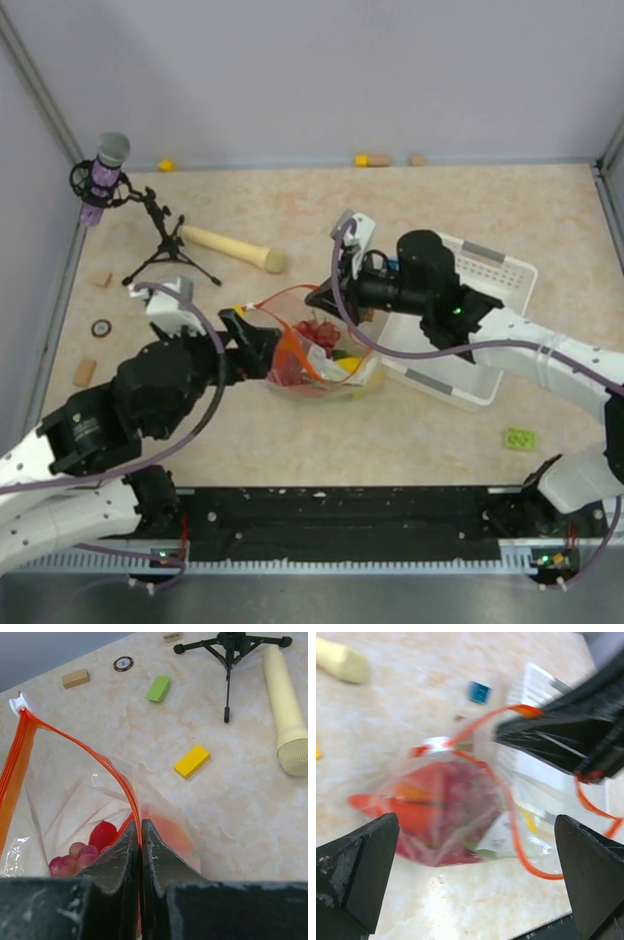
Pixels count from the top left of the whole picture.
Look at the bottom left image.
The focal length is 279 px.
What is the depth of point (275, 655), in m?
0.43
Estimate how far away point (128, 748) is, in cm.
44.0
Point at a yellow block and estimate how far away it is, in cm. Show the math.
Pixel: (191, 761)
Edge pixels: (179, 774), (205, 749)
Size in the image = √((205 − 179)² + (774 − 749)²) = 36 px
Actual size ≈ 5.4 cm
Distance = focal length × actual size ÷ size in the image = 279 × 5.4 ÷ 36 = 41.9 cm
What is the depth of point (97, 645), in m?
0.63
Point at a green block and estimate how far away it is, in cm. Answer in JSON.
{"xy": [158, 688], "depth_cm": 46.5}
